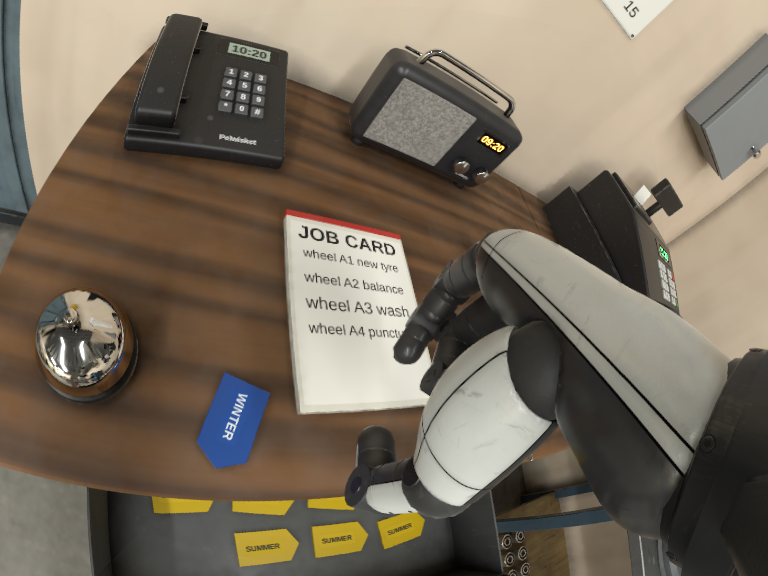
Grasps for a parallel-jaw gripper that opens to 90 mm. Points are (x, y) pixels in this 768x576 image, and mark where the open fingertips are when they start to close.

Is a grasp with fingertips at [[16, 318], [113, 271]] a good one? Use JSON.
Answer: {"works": false, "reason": "slips"}

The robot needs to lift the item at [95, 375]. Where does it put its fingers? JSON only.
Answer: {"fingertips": [[37, 378], [135, 317]]}

